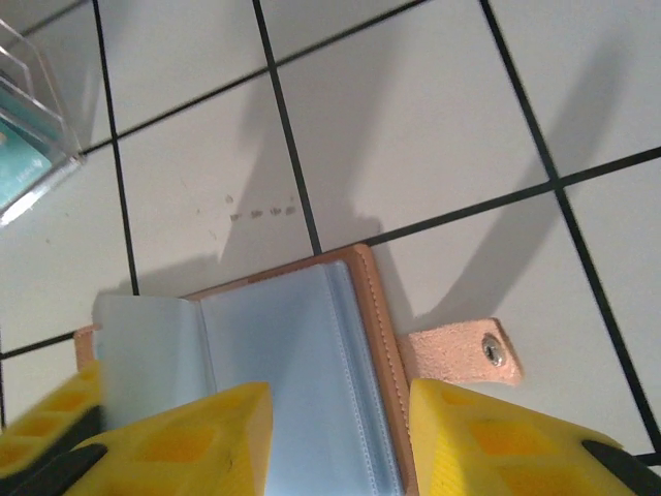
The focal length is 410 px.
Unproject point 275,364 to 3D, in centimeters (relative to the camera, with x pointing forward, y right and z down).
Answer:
(17.8, -2.4, 4.9)

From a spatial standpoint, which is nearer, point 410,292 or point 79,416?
point 79,416

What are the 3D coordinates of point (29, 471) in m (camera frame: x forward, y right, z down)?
(0.101, -0.075, 0.055)

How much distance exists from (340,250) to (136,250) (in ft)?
0.36

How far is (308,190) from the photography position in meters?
0.19

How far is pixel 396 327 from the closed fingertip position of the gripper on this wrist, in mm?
78

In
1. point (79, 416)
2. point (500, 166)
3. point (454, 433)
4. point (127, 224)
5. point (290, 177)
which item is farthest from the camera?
point (127, 224)

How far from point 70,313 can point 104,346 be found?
0.11 metres

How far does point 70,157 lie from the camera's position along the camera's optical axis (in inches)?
8.93

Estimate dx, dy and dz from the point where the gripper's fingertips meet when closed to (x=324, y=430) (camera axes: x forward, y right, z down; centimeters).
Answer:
(7.1, -0.4, 3.7)

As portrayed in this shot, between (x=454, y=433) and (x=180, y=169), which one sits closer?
(x=454, y=433)

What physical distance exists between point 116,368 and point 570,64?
203mm

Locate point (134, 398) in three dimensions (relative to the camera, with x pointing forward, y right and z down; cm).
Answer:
(13.7, -6.6, 4.9)

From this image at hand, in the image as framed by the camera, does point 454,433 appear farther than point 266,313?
No

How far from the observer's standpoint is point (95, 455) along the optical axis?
62mm

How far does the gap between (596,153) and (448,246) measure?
2.54 inches

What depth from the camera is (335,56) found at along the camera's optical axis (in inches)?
7.57

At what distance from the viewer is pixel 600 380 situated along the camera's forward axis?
14.3cm

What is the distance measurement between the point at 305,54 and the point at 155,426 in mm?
182

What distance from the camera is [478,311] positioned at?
0.519 feet

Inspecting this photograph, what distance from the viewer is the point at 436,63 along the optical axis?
0.18m

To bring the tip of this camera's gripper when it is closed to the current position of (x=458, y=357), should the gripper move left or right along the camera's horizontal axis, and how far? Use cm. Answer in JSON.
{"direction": "right", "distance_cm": 4.5}

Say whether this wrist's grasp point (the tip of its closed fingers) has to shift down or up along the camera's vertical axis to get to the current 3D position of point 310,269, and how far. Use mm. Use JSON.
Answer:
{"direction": "up", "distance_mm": 27}

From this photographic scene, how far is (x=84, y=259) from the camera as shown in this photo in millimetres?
222

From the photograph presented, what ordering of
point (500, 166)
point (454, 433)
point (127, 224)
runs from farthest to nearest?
point (127, 224), point (500, 166), point (454, 433)

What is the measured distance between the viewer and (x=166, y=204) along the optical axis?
0.689 ft
